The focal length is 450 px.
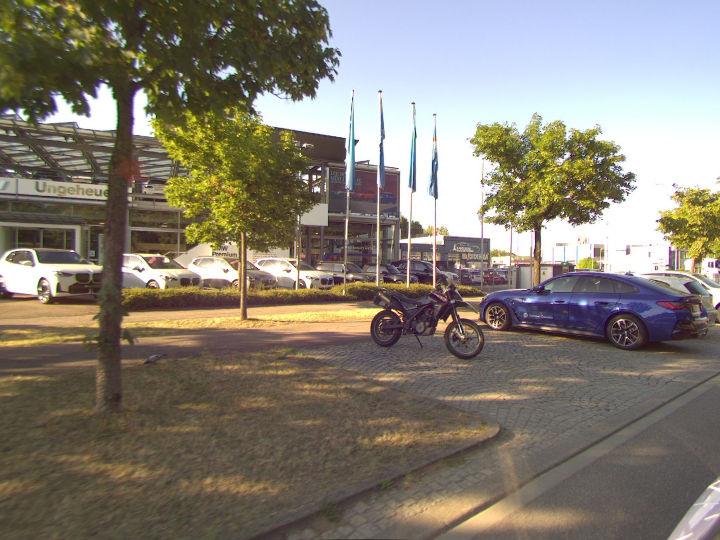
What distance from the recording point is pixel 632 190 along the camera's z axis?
18.4m

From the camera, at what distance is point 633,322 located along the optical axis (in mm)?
8545

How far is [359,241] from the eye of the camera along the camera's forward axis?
124 feet

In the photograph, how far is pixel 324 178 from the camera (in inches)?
1064

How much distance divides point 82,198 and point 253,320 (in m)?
18.9

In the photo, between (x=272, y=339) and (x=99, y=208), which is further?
(x=99, y=208)

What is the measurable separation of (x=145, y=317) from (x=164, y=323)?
1269 mm

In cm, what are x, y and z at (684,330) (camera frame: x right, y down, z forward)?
(587, 105, 803)

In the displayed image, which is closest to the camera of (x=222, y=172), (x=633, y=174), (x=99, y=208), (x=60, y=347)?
(x=60, y=347)

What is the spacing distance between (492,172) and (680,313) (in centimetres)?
1295

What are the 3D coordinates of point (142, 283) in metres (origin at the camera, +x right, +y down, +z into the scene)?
(-7.62, 0.47, 15.80)

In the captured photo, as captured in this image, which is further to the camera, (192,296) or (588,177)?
(588,177)

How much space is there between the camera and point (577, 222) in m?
20.6

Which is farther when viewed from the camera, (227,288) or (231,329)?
(227,288)

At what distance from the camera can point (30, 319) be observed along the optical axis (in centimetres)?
1020

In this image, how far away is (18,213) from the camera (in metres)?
21.8

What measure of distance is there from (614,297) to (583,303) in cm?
60

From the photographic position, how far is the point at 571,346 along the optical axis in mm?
8544

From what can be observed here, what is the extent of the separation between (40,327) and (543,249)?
18.2 m

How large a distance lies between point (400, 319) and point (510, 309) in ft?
12.8

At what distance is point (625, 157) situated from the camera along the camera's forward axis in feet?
57.9

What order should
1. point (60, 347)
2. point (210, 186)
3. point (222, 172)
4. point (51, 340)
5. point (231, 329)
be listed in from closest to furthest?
point (60, 347)
point (51, 340)
point (231, 329)
point (222, 172)
point (210, 186)

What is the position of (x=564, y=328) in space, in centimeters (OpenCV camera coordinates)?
(441, 120, 959)
